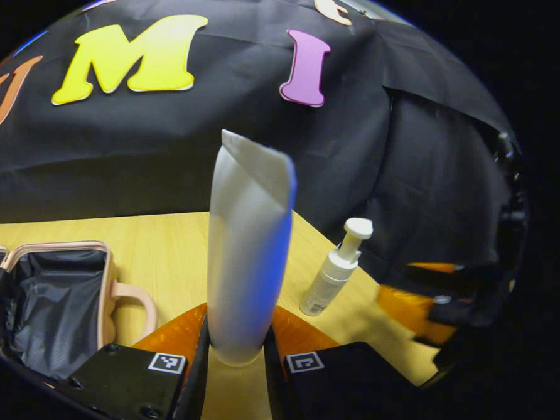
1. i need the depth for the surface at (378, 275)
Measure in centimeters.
About 71.6 centimeters.
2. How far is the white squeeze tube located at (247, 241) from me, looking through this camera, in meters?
About 0.071 meters.
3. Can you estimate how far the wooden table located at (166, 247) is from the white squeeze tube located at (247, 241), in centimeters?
About 34.7 centimeters.
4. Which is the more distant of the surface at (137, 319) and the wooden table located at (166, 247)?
The wooden table located at (166, 247).
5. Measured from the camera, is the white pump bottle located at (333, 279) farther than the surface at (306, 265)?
No.
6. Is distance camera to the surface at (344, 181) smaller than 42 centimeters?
No.
